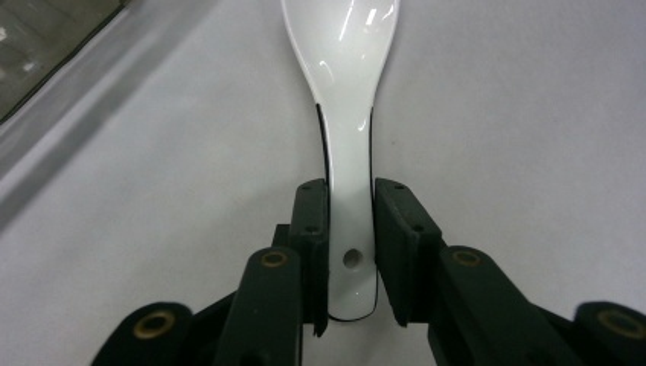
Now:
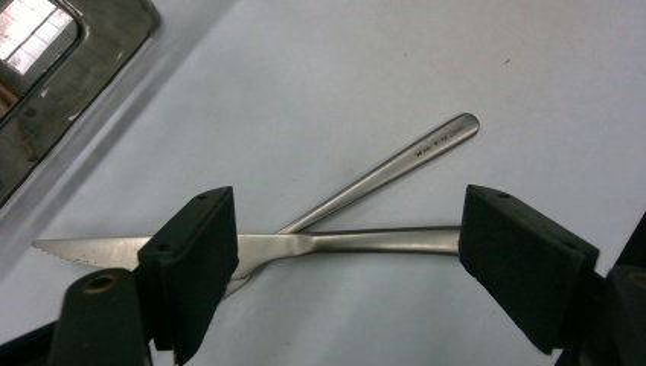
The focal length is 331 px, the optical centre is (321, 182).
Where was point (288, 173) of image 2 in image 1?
out of view
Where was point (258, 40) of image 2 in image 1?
out of view
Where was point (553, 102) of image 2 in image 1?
out of view
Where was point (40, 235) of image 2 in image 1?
out of view
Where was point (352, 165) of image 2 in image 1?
out of view
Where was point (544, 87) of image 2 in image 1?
out of view
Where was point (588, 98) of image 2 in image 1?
out of view
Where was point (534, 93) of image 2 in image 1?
out of view
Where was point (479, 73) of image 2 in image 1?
out of view
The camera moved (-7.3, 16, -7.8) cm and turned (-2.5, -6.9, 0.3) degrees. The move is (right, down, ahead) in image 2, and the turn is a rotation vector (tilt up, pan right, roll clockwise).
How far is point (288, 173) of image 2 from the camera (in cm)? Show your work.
In image 1: out of view, so can't triangulate
Depth ≈ 16.6 cm
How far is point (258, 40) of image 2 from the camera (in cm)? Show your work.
In image 1: out of view, so can't triangulate
Depth ≈ 17.8 cm
